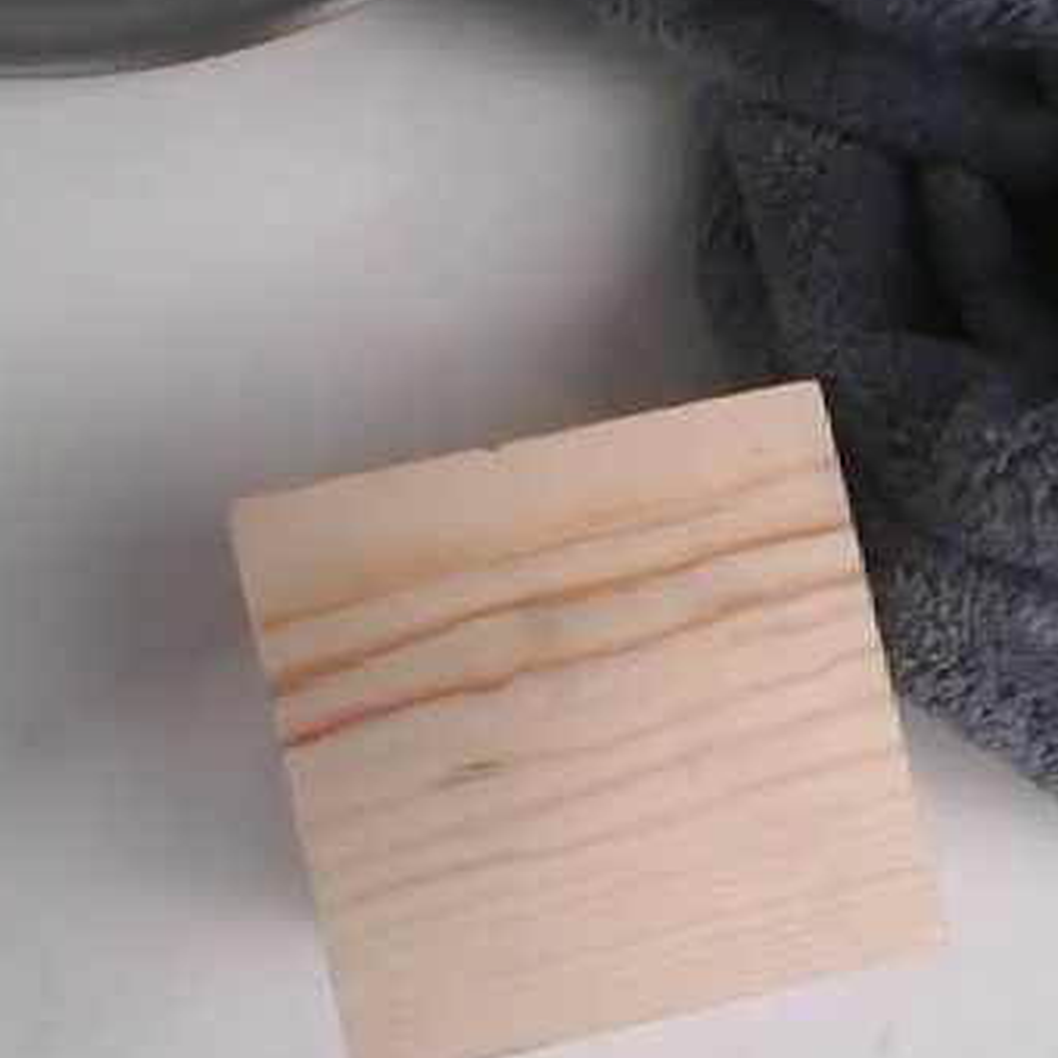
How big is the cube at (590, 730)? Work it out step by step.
True size ≈ 7.7 cm
Edge pixels: (289, 799), (884, 664)
Size in the image = √((884 - 289)² + (799 - 664)²) = 610 px
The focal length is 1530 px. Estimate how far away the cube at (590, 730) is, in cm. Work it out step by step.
Distance from the camera = focal length · true size / size in the image = 1530 · 7.7 / 610 = 19.3 cm
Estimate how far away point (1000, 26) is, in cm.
20.9
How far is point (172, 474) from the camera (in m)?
0.270
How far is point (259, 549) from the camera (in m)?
0.189
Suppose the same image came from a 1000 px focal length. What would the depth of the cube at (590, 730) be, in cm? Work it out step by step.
Distance from the camera = focal length · true size / size in the image = 1000 · 7.7 / 610 = 12.6 cm
